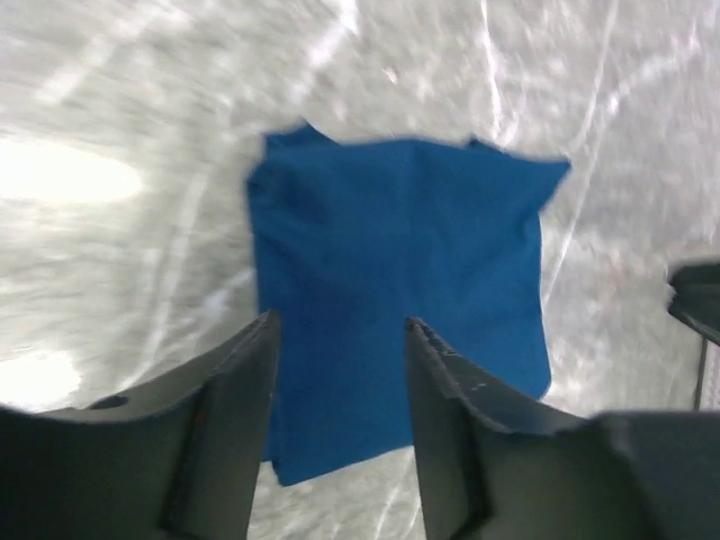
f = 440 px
[request] depth from camera for pixel <230, 520>
In meters, please.
[reply] 0.094
[request] distance camera pixel <169, 107>
In meters, please.
[reply] 0.235
[request] Q: distance between pixel <504, 295> and pixel <342, 332>? In meters, please.
[reply] 0.144
[request] Which of these two is further from the camera: pixel <718, 236>, pixel <342, 332>?
[reply] pixel <718, 236>
[request] In this picture, how far from the camera is pixel <375, 208>? In meters, please.
[reply] 0.272
[request] Which is closer to the camera if you compare pixel <26, 397> and pixel <504, 295>?
[reply] pixel <26, 397>
